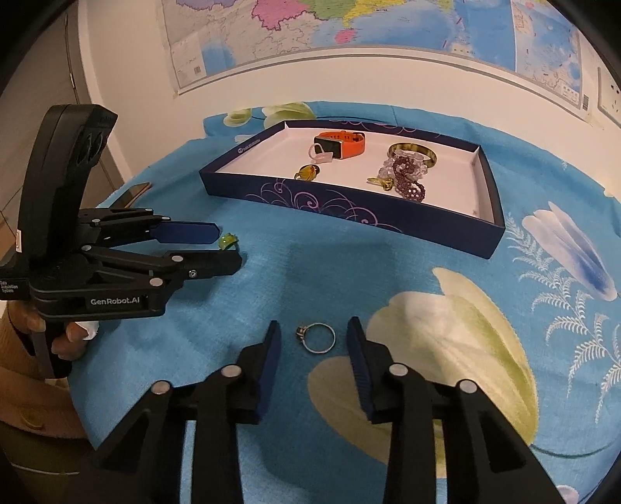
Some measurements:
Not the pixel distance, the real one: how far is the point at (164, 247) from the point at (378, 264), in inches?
7.7 inches
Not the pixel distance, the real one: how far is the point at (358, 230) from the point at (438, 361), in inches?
4.4 inches
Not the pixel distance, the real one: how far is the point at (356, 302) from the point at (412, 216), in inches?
2.9 inches
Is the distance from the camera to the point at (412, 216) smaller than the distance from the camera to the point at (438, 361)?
no
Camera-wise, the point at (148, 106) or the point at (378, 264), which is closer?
the point at (378, 264)
